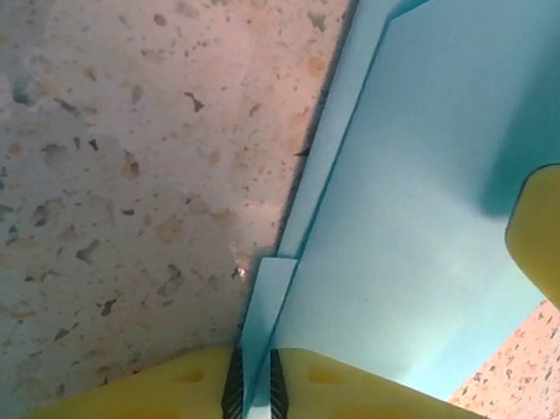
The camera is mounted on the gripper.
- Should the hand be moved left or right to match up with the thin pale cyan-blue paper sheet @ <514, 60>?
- Right.
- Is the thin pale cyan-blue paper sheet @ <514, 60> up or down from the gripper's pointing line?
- Up.
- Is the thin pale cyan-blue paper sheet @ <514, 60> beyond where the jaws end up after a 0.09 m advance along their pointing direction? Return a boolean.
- False
